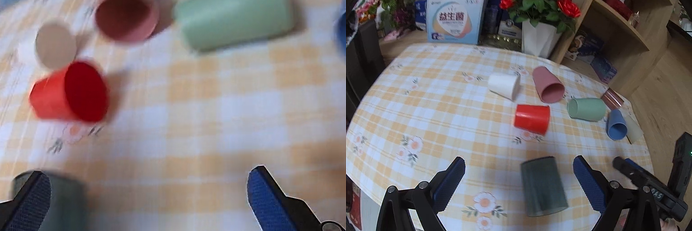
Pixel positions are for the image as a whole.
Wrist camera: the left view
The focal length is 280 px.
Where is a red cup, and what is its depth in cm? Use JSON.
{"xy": [72, 93], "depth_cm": 25.4}
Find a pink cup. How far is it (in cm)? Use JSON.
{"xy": [126, 7], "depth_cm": 34.2}
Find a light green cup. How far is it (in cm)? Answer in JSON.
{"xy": [235, 7], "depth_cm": 23.2}
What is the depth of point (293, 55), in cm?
24.3
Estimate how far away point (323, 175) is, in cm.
17.6
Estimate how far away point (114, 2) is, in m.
0.33
